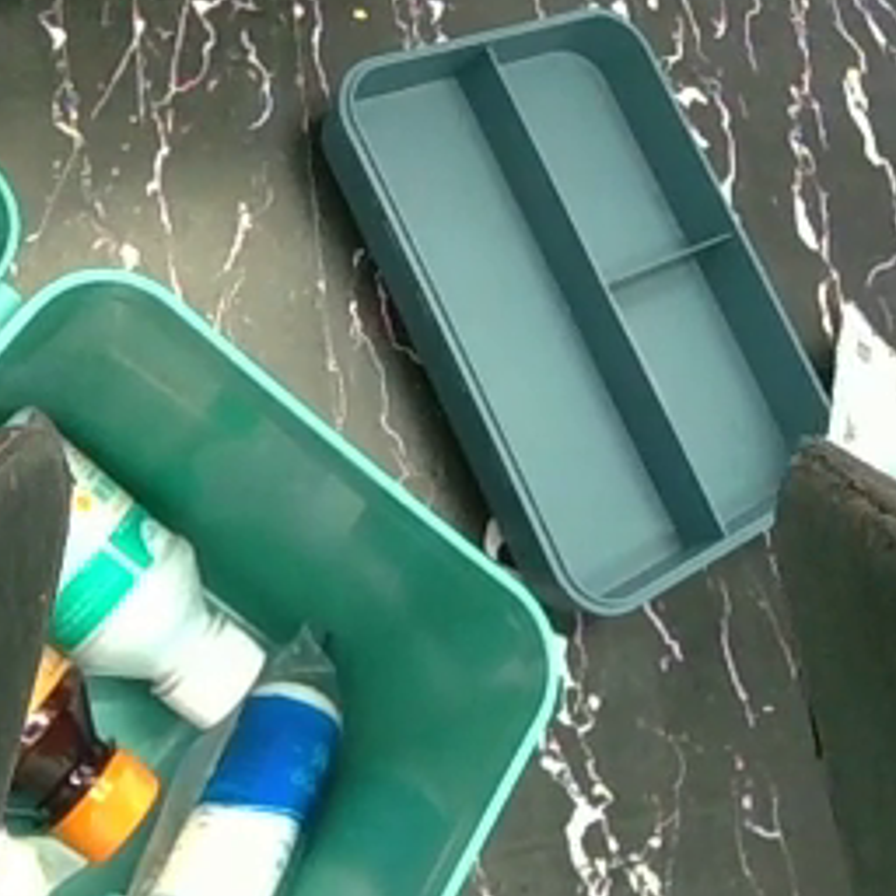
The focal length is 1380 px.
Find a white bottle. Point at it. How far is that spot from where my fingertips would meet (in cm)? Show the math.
Where the fingertips would meet: at (412, 464), depth: about 14.9 cm
White bottle: at (131, 614), depth: about 36.8 cm
Ahead = object depth - fingertip depth = 36.8 - 14.9 = 21.9 cm
Right of the fingertips: about -7.8 cm
Down from the fingertips: about 6.8 cm
Distance = sqrt(ahead^2 + right^2 + down^2) = sqrt(21.9^2 + (-7.8)^2 + 6.8^2) = 24.2 cm
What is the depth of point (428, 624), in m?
0.362
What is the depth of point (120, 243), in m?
0.454
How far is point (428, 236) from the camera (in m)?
0.512
